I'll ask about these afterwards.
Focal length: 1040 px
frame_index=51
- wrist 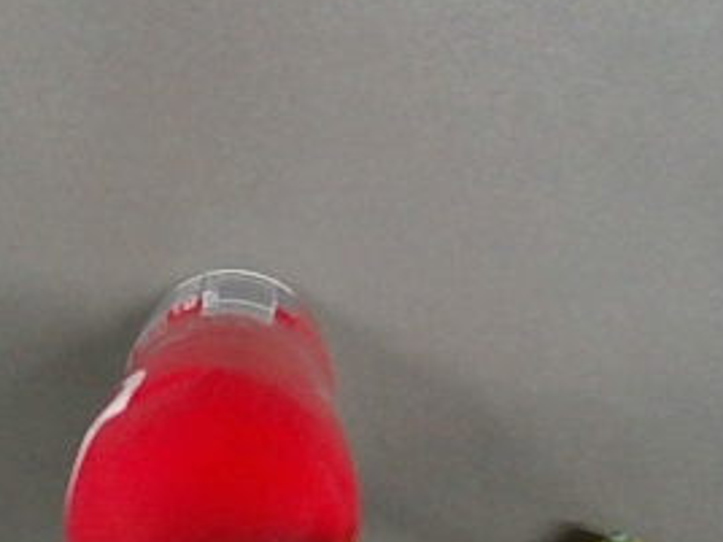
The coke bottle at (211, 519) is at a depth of 14.9 cm.
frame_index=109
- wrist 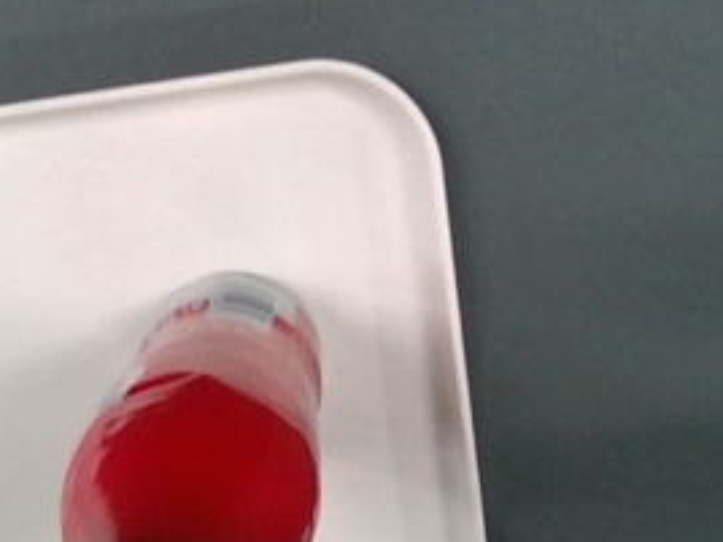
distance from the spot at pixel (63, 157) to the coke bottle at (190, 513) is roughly 15.2 cm
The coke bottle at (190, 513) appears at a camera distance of 17.3 cm.
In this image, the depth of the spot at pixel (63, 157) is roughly 29.3 cm.
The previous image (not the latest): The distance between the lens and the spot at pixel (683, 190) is 29.1 cm.
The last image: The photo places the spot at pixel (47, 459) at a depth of 31.0 cm.
